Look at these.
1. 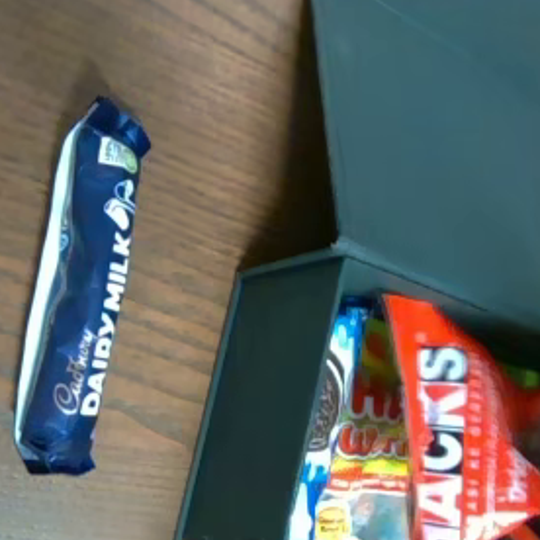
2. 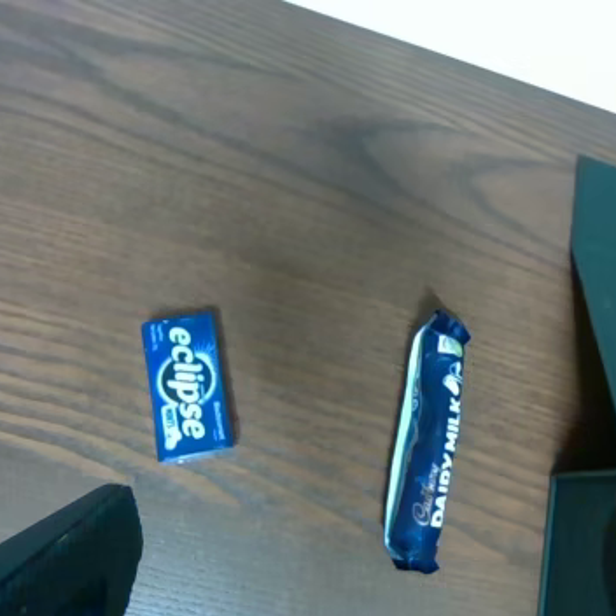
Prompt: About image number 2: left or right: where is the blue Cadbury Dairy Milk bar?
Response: right

